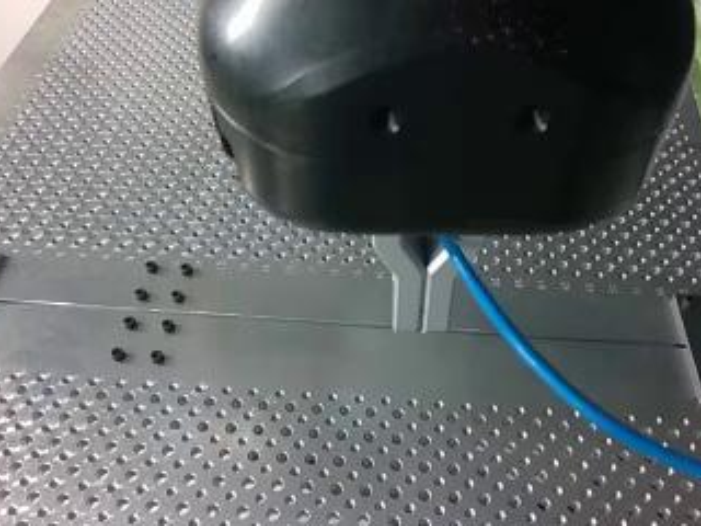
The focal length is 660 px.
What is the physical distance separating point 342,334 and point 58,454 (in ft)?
0.723

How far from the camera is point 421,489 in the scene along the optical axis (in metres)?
0.448

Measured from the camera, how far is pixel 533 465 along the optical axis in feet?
1.501

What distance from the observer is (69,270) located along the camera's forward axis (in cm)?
57.9

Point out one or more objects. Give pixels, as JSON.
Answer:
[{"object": "blue cable", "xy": [579, 404]}]

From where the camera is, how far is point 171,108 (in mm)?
736

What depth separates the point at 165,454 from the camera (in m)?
0.466

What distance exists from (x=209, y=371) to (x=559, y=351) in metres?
0.274

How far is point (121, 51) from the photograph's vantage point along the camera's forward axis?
2.661 ft

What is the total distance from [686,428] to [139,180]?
525 millimetres

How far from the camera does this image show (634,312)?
1.796 ft

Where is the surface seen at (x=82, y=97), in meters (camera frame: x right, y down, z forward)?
(-0.293, -0.181, 0.749)

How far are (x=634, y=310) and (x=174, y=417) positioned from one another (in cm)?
37.7

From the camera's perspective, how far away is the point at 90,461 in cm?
46.6

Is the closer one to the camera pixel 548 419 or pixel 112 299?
pixel 548 419

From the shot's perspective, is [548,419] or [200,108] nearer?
[548,419]

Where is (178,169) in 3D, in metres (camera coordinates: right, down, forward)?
(-0.169, -0.092, 0.667)

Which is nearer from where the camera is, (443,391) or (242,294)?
(443,391)
